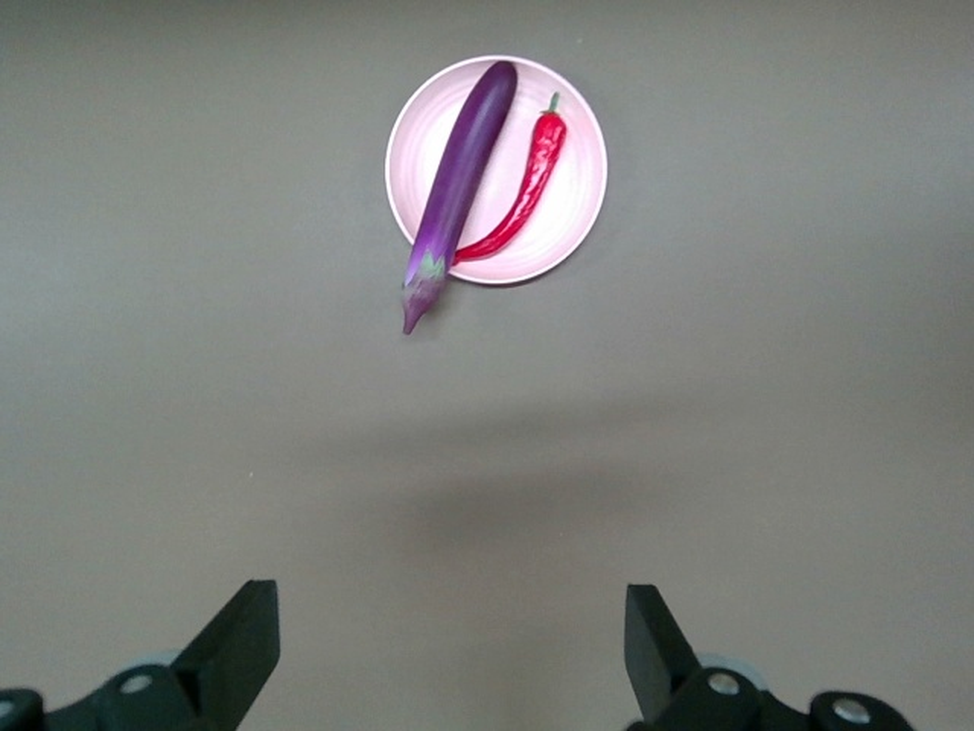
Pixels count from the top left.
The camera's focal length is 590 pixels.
Operator: Operator check: the plate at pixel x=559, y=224 left or right of TCP?
Robot: Right.
Operator: how far left right up down to get on the eggplant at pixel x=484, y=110
Roughly is fine.
Robot: Right: 4 millimeters, up: 256 millimeters.
Operator: Compute the distance along the gripper's forward axis from the finger tips to the plate. Roughly is fine.
Robot: 399 millimeters.
